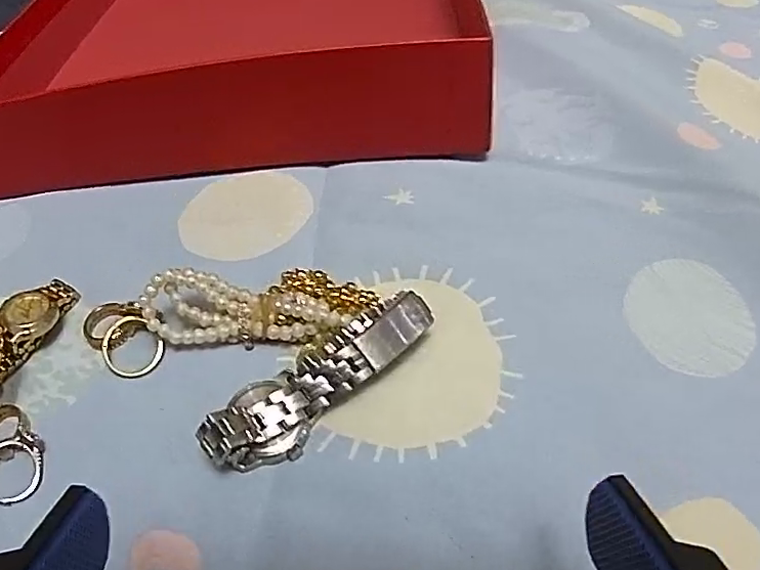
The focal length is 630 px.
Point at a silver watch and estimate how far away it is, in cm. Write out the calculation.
Pixel: (268, 420)
Opposite edges: (211, 461), (432, 318)
Size in the image = sqrt((432 - 211)^2 + (461 - 318)^2) = 263 px
Real size: about 7.2 cm
Depth = focal length * real size / size in the image = 630 * 7.2 / 263 = 17.2 cm
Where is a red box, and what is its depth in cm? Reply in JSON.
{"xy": [297, 32], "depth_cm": 32.3}
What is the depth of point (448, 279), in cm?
19.9
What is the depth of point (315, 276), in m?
0.203
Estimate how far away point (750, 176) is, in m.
0.216
